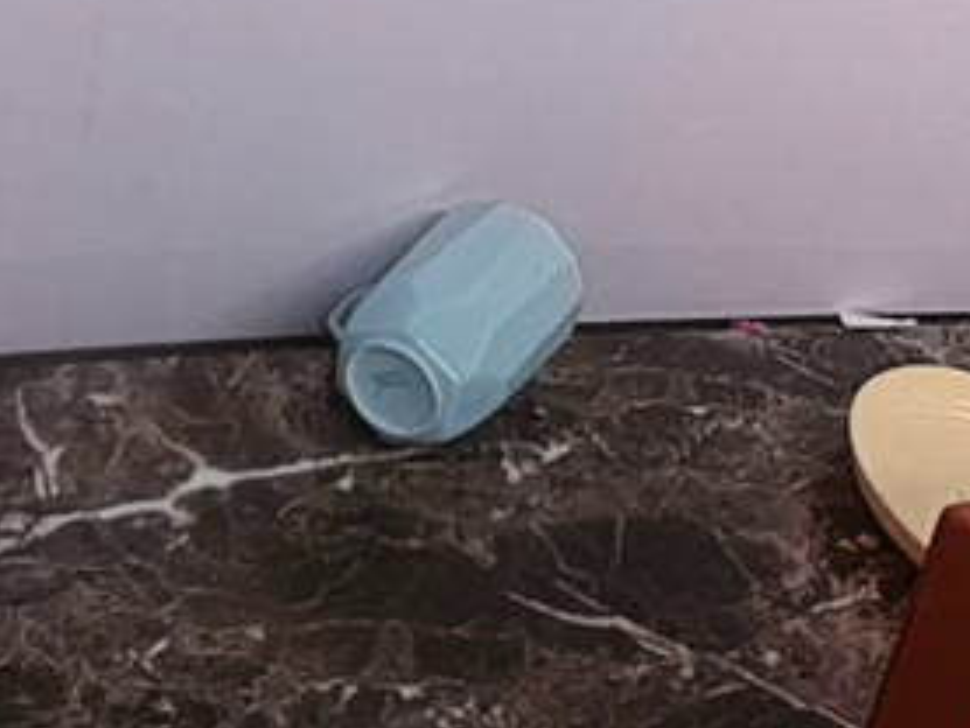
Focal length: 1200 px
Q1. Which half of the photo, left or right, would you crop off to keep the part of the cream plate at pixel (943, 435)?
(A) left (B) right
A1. A

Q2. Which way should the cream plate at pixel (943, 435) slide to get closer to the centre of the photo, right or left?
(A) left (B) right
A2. A

